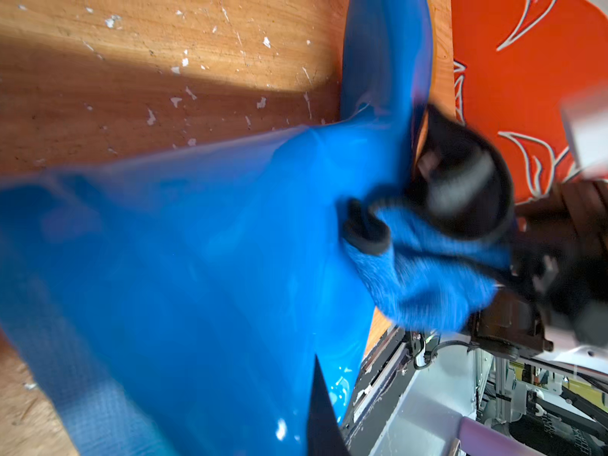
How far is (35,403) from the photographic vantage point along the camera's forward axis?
112 mm

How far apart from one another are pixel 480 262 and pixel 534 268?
3.2 cm

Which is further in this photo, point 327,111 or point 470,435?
point 470,435

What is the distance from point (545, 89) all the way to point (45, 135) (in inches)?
29.70

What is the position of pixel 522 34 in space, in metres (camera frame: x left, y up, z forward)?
(-0.438, 0.366, 0.514)

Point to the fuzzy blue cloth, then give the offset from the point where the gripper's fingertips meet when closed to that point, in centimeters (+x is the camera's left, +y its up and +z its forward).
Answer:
(422, 272), offset (-9.0, 1.7, 9.8)

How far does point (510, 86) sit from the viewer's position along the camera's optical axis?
1.797 feet

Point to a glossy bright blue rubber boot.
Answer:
(186, 257)

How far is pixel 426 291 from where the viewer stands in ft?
0.651

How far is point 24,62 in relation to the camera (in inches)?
4.05

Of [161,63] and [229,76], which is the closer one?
[161,63]

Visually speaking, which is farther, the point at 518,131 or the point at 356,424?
the point at 518,131

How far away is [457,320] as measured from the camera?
0.205 metres

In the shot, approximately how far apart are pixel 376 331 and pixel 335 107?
25.4 cm

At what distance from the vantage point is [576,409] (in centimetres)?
96.6

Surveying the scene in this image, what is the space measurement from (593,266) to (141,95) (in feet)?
0.924

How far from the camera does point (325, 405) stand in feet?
0.233

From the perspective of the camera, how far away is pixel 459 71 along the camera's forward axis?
0.595 metres

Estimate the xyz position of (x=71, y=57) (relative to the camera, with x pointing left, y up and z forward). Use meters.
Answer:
(0.108, 0.074, 0.113)
